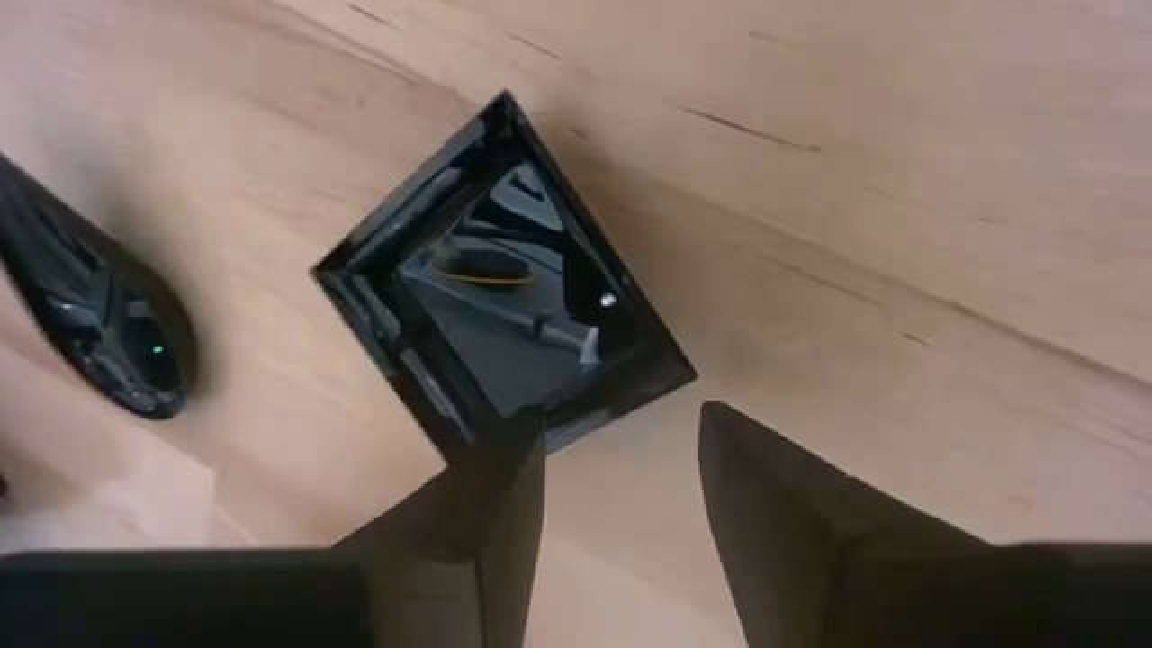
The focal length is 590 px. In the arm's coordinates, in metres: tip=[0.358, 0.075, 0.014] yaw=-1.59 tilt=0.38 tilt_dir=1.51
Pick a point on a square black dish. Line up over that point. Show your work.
Square black dish: at (481, 288)
Where the gripper would land: (643, 400)
Error right in the image ≈ -0.039 m
Error up in the image ≈ 0.018 m
Image right, in the arm's axes = (cos(yaw), sin(yaw)) = (cos(-1.59), sin(-1.59)) = (-0.019, -1.000)
Image up, in the arm's axes = (-sin(yaw), cos(yaw)) = (1.000, -0.019)
Move = error right * image right + error up * image up = -0.039 * (-0.019, -1.000) + 0.018 * (1.000, -0.019) = (0.019, 0.039) m
Target = tip + move = (0.358, 0.075) + (0.019, 0.039) = (0.377, 0.114) m
Distance to move = sqrt(0.019^2 + 0.039^2) = 0.043 m
Lined up before the move (within 0.02 m)? 0.043 >= 0.02, so no
